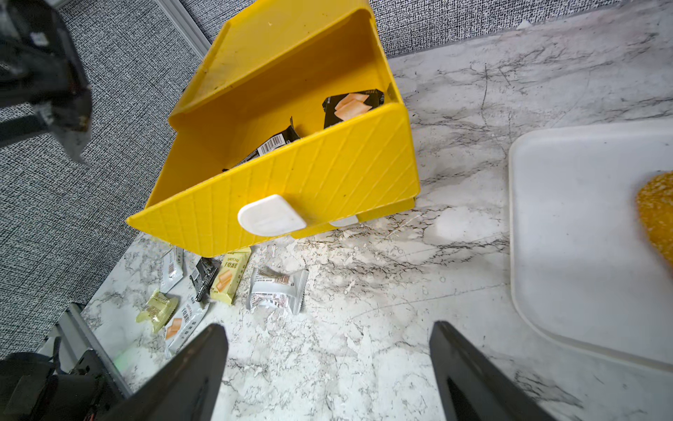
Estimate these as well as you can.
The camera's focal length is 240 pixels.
the white tray near column 592, row 279 horizontal side vs hand: right
the white tray near column 592, row 279 approach-axis distance ahead of gripper: 3.8 inches
